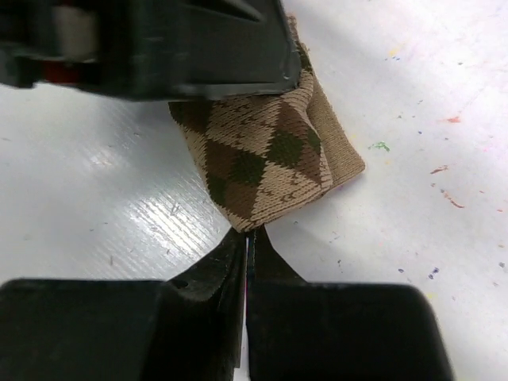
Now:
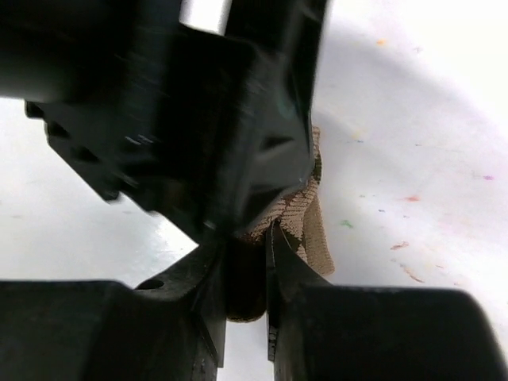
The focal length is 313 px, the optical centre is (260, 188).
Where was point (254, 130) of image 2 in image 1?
moved
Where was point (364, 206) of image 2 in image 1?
[403, 128]
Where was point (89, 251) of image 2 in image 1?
[92, 176]
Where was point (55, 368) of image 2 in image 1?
on the gripper
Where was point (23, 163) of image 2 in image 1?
hidden
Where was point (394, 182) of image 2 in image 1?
[435, 102]
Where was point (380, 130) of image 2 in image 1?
[421, 47]
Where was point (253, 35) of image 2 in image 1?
moved
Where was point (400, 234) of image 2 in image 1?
[440, 157]
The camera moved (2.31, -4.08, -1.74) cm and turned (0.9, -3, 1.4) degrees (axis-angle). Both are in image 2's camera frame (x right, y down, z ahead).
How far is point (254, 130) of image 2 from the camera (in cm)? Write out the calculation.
In image 1: it moved, so can't triangulate
Depth ≈ 7.5 cm
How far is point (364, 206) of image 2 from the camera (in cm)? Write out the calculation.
In image 1: (403, 128)
Lens distortion: small
With the camera's turn undone = (403, 128) rotated by (-0.9, 3, -1.4) degrees = (421, 128)
Shift in y = 128 - 206 = -78 px
Pixels from centre = 128 - 188 = -60 px
Depth = (focal length · move down - pixels from centre · move ahead) / shift = (313 · (-4.08) - (-60) · (-1.74)) / (-78) = (-1277.04 - 104.4) / (-78) = -1381.44 / (-78) = 17.7 cm
